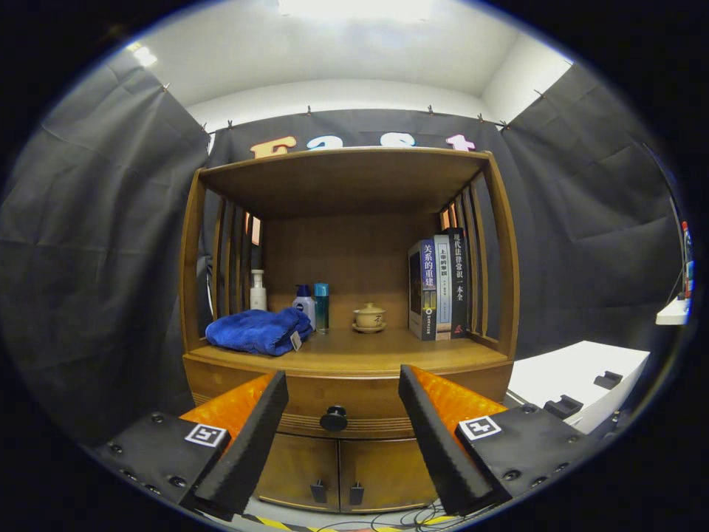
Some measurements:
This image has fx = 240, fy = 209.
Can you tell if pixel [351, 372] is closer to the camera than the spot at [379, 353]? Yes.
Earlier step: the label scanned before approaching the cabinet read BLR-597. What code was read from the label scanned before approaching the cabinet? The scanned label read BLR-597.
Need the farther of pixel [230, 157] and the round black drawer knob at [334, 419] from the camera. pixel [230, 157]
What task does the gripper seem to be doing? The open gripper is facing the cabinet, perhaps about to open the drawer or pick up something from the shelf.
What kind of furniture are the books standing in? A wooden cabinet with an open shelf
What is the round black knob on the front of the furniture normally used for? Pulling the drawer open
